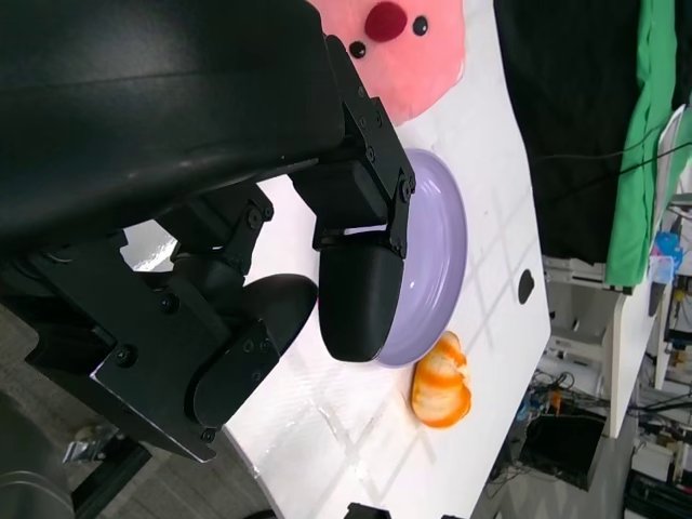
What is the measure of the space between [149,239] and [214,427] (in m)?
0.168

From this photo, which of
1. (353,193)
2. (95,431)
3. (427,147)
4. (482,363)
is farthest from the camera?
(95,431)

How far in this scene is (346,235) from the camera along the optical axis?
0.440ft

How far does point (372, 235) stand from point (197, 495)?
115.3 centimetres

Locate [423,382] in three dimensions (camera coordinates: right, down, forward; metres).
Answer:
(0.076, 0.131, 0.456)

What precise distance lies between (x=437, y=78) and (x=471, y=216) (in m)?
0.286

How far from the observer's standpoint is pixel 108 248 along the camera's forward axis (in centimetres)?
7.2

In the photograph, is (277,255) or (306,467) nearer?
(277,255)

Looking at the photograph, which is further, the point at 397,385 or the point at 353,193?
the point at 397,385

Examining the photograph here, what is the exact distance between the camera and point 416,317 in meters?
0.451

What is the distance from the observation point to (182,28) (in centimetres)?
6.1

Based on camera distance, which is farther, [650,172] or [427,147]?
[650,172]

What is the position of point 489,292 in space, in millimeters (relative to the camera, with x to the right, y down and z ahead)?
(193, 46, 602)

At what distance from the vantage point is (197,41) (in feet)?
0.207

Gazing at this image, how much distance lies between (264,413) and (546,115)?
0.790 meters

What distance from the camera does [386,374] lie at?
0.433m

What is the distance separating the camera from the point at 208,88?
6.5 centimetres

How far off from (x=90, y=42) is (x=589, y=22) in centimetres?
85.0

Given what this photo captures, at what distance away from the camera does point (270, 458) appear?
0.328 metres

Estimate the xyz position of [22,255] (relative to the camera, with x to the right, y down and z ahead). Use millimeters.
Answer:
(-47, -1, 60)

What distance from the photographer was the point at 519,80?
817 mm

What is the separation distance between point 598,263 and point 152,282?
1087 millimetres

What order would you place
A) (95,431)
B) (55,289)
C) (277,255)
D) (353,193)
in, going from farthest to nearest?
(95,431) > (277,255) > (353,193) > (55,289)
